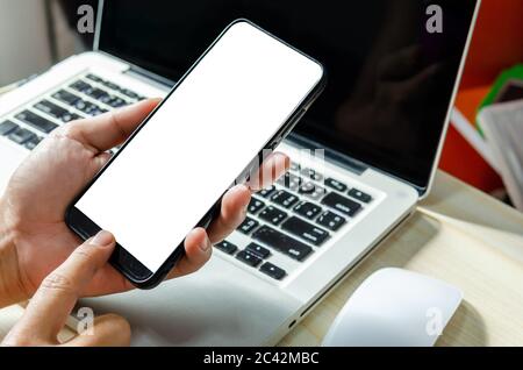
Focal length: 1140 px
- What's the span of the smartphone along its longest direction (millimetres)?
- 169mm, roughly.
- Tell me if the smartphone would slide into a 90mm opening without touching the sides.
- Yes.
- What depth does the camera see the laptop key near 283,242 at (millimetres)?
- The depth is 712mm.
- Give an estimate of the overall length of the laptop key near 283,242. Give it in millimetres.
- Probably 36mm.
